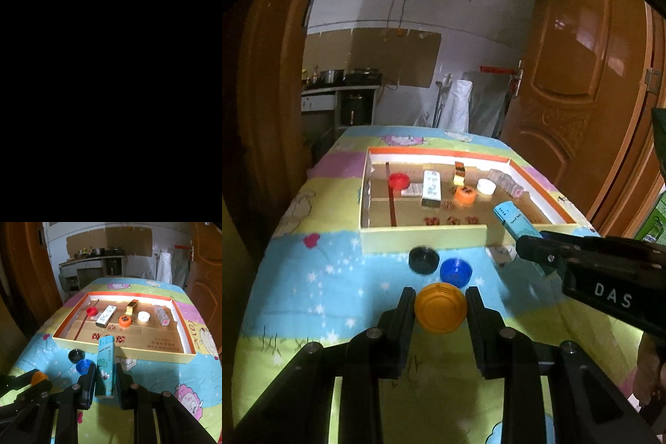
How much deeper does pixel (19, 344) sit in the image than the teal lighter at (105, 367)? Give it in cm. Roughly is fine. -> Something like 10 centimeters.
If you measured straight from the teal lighter at (105, 367) to pixel (87, 259) with a ruler, what would you get? Give it in cm. Roughly is fine. -> Straight line: 187 centimeters.
How far away from the viewer does pixel (177, 328) sit? Give it in cm. Roughly is fine. -> About 24 centimeters.
Of pixel (59, 284) and pixel (153, 268), which lies nearer to the camera? -> Pixel (153, 268) sits closer.
How much is the distance from pixel (19, 344) to pixel (59, 284)? Give it in cm. Roughly is fine. -> 279 centimeters
Check whether the distance from the camera to pixel (87, 259) exceeds 90 centimeters. Answer yes or no. -> yes
Camera-to-pixel (58, 390) range? Give it in cm. Roughly is fine. -> 15 centimeters, roughly.
